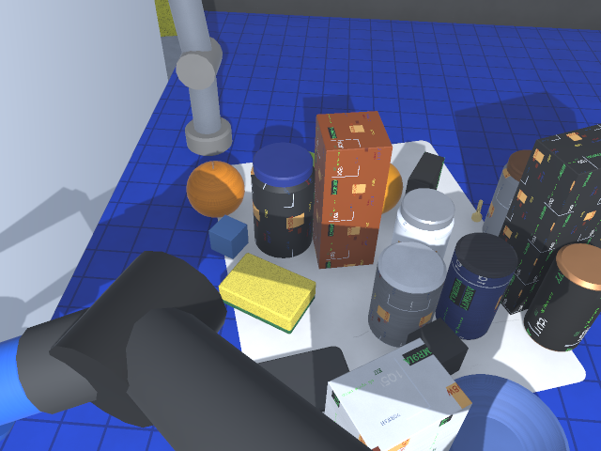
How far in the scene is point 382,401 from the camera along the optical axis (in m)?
0.400

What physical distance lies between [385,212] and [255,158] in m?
0.223

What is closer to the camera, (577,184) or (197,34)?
(577,184)

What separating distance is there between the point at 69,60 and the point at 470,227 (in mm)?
705

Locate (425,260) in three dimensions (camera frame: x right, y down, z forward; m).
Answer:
(0.136, 0.038, 0.583)

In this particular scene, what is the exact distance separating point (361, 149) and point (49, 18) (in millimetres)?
571

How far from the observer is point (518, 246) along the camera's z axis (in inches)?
24.41

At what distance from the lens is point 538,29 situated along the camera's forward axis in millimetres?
1253

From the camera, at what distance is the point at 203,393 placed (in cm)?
25.5

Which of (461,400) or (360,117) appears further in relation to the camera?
(360,117)

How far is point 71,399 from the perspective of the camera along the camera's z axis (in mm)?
336

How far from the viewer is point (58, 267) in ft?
3.008

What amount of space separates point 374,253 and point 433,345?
0.163 metres

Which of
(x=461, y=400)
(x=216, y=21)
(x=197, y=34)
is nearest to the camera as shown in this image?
(x=461, y=400)

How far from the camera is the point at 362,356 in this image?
623 millimetres

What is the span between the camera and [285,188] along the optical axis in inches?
25.26

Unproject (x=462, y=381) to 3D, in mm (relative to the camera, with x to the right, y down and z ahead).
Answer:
(170, 164, 565)

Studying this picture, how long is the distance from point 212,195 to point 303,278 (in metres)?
0.175

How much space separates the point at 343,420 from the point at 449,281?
0.830ft

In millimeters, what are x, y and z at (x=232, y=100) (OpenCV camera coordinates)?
(-128, -236, 1013)

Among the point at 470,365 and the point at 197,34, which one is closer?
the point at 470,365

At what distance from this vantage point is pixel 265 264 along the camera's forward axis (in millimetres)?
681

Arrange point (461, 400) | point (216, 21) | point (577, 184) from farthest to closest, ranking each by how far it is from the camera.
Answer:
point (216, 21) > point (577, 184) > point (461, 400)
